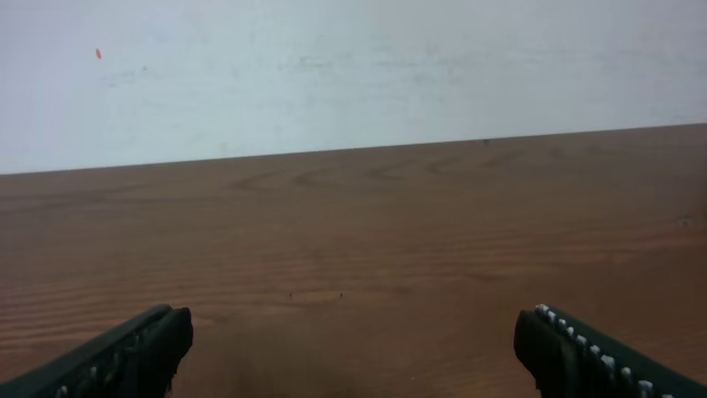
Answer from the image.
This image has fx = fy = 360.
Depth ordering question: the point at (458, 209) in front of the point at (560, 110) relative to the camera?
Yes
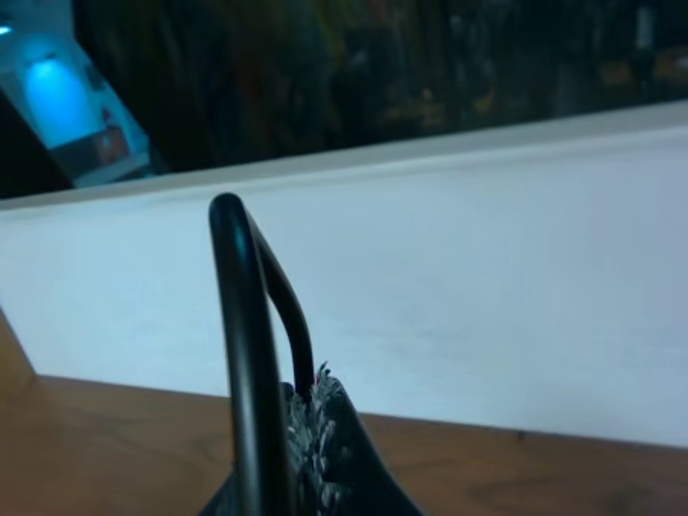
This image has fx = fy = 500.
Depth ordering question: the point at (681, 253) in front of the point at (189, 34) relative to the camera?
Yes
